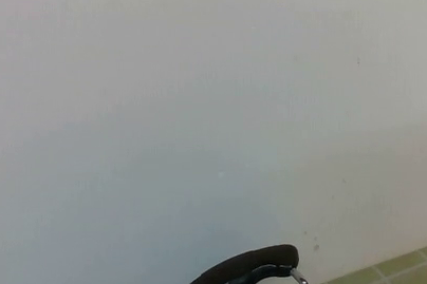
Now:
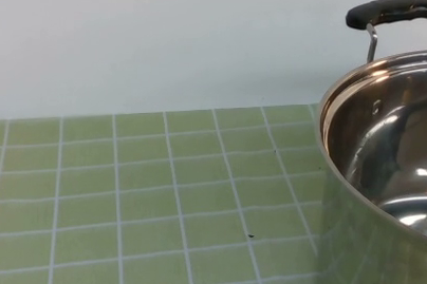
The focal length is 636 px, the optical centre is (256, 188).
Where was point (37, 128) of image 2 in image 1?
out of view
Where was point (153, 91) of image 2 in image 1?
out of view
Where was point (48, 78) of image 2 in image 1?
out of view
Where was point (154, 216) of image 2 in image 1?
out of view
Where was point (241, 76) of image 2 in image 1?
out of view
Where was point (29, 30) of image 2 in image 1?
out of view
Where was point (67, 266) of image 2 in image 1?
out of view
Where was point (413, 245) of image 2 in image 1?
out of view
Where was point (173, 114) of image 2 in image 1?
out of view
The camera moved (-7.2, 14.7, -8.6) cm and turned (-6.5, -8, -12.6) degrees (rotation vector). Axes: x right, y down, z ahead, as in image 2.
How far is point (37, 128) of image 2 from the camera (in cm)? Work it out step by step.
Match in image 1: out of view, so can't triangulate
Depth by eye ≈ 62.0 cm
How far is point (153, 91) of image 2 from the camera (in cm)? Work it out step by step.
Match in image 1: out of view, so can't triangulate
Depth by eye ≈ 63.7 cm
